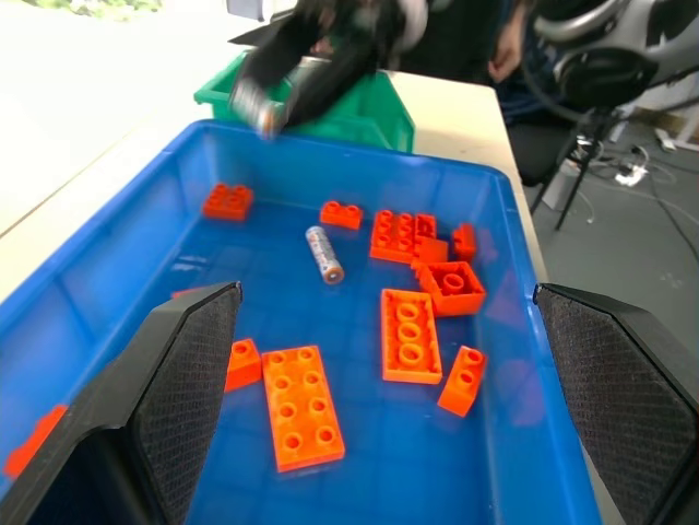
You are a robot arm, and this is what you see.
> farther from camera: the point at (647, 444) than the point at (299, 462)?
no
> In this picture, how far from the camera is the point at (220, 89), in mm? Reply in plain English.
Depth: 331 mm.
> Measure the straight-line distance from the point at (220, 89) to the point at (661, 35). Answer in mm. Reply in plain English.
It's about 302 mm.
> Say the depth of the point at (305, 304). Answer in mm. Reply in plain English.
Looks like 260 mm.
> Tell me the distance between the point at (488, 325) and the point at (32, 307). Answer in mm. Reply in plain English.
roughly 221 mm
> Is it the point at (32, 307) or the point at (661, 35) that's closer to the camera? Reply in plain English.
Looks like the point at (32, 307).
